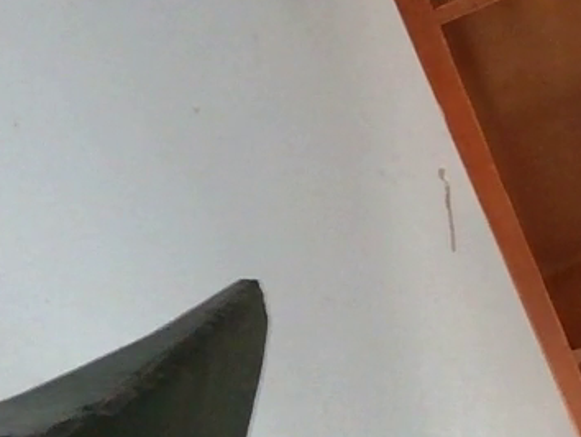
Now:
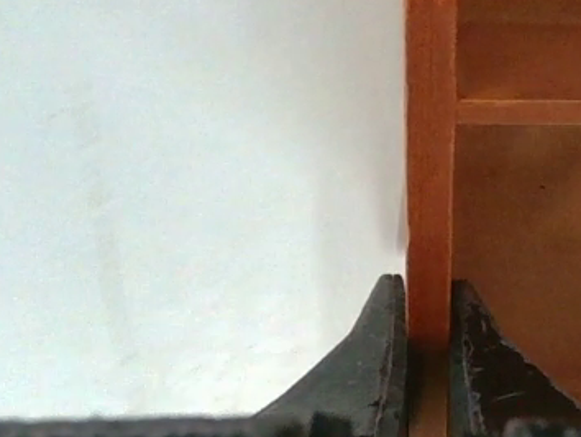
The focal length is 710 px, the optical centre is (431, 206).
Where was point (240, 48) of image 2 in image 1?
out of view
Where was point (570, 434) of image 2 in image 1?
on the gripper
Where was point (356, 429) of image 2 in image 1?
on the gripper
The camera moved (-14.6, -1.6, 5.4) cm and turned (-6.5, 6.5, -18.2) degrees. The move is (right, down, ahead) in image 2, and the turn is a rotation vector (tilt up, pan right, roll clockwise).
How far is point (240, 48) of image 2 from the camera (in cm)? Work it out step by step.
Match in image 1: out of view, so can't triangulate
Depth by eye ≈ 13.7 cm
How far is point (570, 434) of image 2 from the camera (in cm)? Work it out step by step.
Match in image 1: it moves with the camera, so can't triangulate
Depth by eye ≈ 3.4 cm
